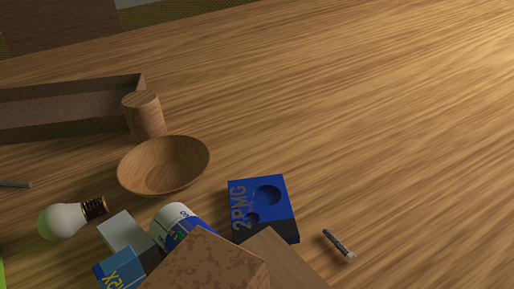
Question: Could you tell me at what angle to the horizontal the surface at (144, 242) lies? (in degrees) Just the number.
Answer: 0

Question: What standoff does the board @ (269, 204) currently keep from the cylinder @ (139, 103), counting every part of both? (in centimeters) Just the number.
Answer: 11.3

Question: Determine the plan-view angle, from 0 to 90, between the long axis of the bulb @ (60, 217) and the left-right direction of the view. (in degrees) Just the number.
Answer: 29

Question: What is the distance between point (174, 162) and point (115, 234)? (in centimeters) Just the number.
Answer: 9.9

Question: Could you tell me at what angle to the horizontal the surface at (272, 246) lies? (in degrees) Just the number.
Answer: 0

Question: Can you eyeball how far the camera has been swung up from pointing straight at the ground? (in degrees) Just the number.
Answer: 53

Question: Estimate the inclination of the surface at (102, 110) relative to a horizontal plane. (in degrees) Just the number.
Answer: 0

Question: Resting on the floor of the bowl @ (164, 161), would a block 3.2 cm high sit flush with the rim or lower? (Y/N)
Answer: N

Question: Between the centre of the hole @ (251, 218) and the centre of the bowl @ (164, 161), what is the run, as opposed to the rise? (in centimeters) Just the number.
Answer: 9.9

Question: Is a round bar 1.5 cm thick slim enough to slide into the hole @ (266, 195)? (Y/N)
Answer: Y

